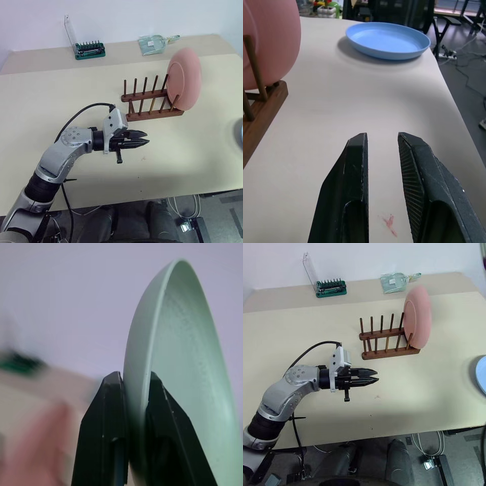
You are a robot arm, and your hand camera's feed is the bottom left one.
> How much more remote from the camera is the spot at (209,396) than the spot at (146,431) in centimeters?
14.3 cm
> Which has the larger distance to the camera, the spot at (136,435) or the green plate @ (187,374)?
the green plate @ (187,374)
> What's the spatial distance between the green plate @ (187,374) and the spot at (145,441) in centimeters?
12.3 cm
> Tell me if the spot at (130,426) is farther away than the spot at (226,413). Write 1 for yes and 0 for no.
0
